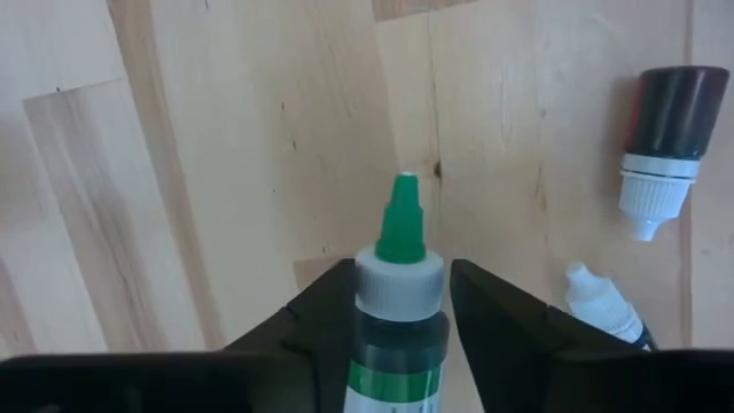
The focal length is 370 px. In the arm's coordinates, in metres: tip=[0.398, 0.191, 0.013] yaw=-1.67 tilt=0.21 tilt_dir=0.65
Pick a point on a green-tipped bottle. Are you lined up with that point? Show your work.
Green-tipped bottle: pixel (401, 326)
Going straight down, the gripper lands at: (404, 272)
Error right in the image: about 0.000 m
Error up in the image: about -0.011 m
Image right, in the arm's axes = (cos(yaw), sin(yaw)) = (cos(-1.67), sin(-1.67)) = (-0.099, -0.995)
Image up, in the arm's axes = (-sin(yaw), cos(yaw)) = (0.995, -0.099)
Move = error right * image right + error up * image up = 0.000 * (-0.099, -0.995) + (-0.011) * (0.995, -0.099) = (-0.011, 0.001) m
New position = tip + move = (0.398, 0.191) + (-0.011, 0.001) = (0.387, 0.192) m
Length of the move = sqrt((-0.011)^2 + 0.001^2) = 0.011 m
Lined up (within 0.02 m)? 0.011 < 0.02, so yes
